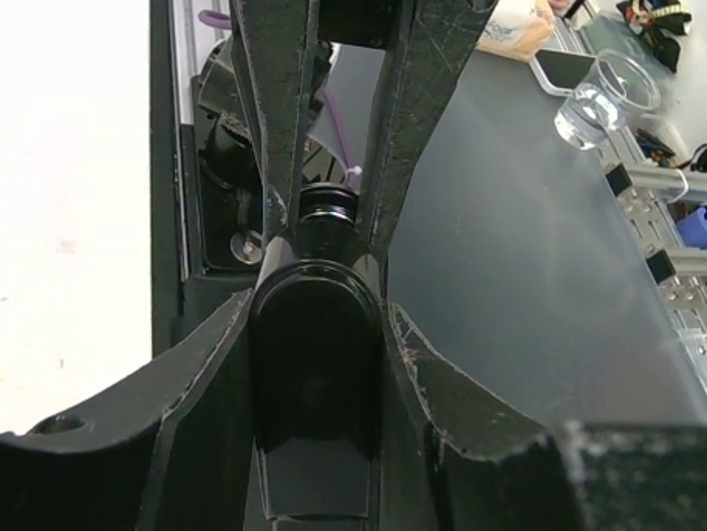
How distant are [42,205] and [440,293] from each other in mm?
330

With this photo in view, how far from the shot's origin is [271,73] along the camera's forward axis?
0.129 metres

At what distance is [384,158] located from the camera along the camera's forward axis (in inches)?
5.43

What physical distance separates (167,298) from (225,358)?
0.356m

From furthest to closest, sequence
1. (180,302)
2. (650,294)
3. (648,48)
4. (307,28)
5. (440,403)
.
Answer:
(648,48) → (650,294) → (180,302) → (307,28) → (440,403)

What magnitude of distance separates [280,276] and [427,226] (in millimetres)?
468

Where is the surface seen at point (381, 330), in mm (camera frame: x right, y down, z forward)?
(6, 13, 124)

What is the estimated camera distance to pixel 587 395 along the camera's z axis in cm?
55.6

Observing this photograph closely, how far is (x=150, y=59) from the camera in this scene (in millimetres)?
539

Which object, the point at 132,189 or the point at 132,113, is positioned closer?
the point at 132,189

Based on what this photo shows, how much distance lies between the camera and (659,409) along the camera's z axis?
1.920ft

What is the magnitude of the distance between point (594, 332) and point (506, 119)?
0.267 meters

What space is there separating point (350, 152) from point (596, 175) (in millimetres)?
328

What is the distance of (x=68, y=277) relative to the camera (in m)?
0.414

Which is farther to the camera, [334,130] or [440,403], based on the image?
[334,130]

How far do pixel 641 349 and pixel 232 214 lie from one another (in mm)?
425

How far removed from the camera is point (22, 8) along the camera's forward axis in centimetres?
50.7

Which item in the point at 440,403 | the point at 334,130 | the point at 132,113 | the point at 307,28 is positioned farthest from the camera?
the point at 334,130

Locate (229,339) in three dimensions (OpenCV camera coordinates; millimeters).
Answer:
(-22, 13, 110)

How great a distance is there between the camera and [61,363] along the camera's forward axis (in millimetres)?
386

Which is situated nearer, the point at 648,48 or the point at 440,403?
the point at 440,403

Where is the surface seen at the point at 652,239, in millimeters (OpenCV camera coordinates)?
(343, -31, 704)

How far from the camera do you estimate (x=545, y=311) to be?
1.926 feet
